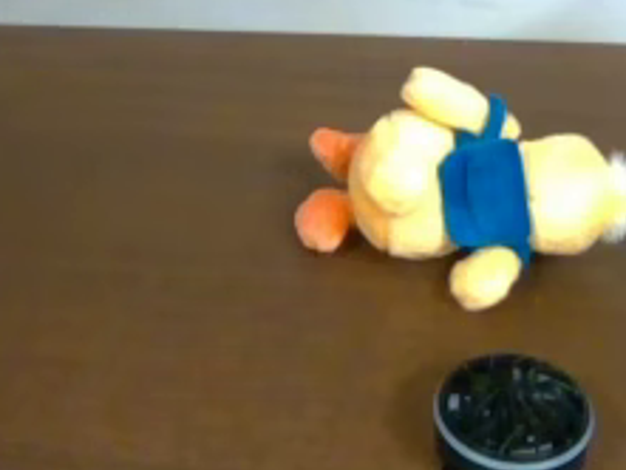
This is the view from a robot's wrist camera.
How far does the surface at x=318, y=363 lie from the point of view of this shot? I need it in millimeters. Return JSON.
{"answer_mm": 359}
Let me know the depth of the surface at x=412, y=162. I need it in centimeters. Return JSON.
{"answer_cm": 37.4}
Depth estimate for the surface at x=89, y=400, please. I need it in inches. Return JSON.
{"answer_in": 13.7}
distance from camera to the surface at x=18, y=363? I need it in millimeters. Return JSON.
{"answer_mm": 367}
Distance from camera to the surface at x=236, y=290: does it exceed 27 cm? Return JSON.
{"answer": true}
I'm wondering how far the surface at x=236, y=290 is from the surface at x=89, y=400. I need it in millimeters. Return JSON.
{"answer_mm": 81}
